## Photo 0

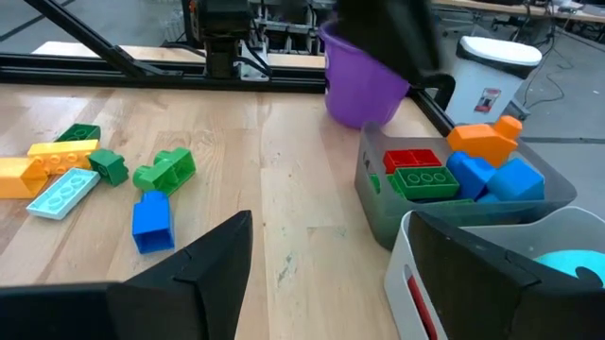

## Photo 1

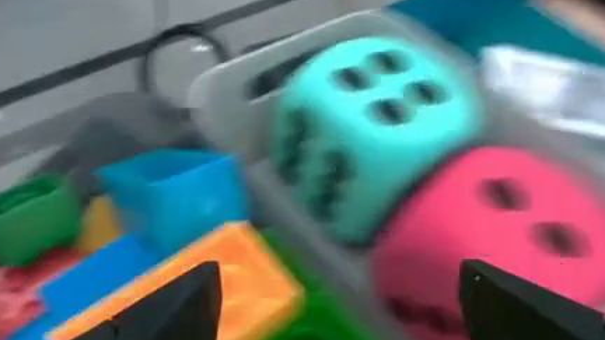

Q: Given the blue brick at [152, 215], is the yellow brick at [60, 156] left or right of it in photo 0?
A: left
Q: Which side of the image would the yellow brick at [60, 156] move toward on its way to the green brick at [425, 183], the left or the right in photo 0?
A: right
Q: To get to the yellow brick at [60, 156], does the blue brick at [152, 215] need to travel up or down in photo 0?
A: up
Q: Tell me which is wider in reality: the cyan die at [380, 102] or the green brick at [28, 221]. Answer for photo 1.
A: cyan die
